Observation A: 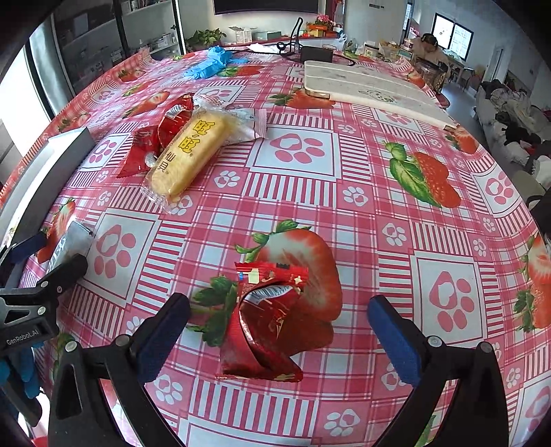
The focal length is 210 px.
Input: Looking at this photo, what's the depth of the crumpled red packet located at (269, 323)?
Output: 8.1 centimeters.
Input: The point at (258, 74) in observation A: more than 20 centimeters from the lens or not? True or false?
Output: True.
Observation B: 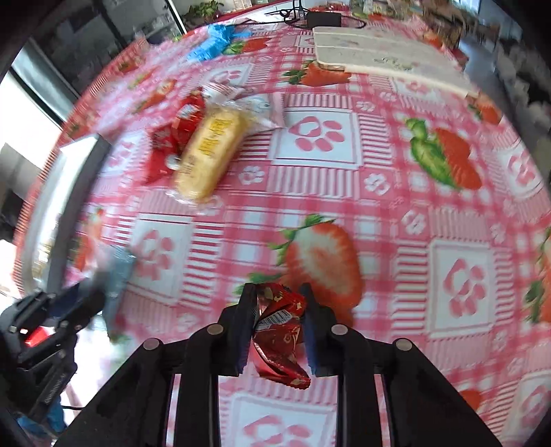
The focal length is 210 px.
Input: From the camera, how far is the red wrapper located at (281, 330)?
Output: 9.7 centimeters.
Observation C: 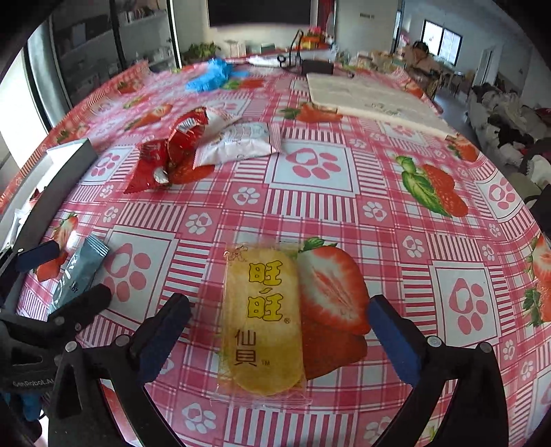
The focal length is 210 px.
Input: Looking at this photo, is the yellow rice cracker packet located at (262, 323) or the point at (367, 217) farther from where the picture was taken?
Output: The point at (367, 217).
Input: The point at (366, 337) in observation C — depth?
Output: 10.0 centimeters.
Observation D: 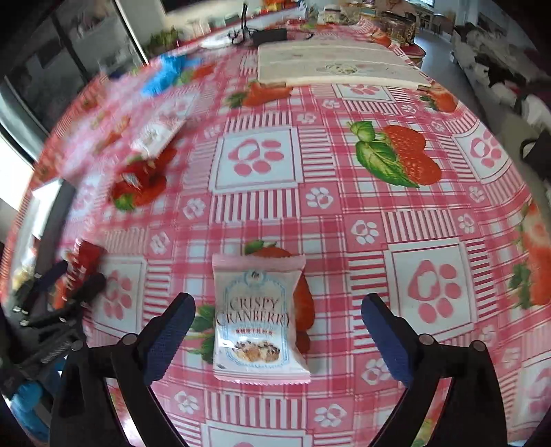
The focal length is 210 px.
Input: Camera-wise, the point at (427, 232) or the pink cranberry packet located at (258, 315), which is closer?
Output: The pink cranberry packet located at (258, 315).
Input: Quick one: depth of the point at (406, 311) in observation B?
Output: 11.5 centimeters.
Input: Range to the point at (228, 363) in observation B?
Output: 6.5 centimeters.
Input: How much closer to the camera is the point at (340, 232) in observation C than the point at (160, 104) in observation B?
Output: 9.5 centimeters.
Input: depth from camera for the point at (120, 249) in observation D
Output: 15.6 centimeters.
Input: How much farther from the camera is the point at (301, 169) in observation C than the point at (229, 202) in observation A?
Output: 2.6 centimeters.
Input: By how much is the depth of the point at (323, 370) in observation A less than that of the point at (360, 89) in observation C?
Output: 19.3 centimeters.
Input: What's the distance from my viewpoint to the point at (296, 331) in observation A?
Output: 10.4 centimeters.
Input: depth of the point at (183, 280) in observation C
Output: 11.8 centimeters.
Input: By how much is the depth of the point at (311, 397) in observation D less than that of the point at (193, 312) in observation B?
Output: 3.8 centimeters.
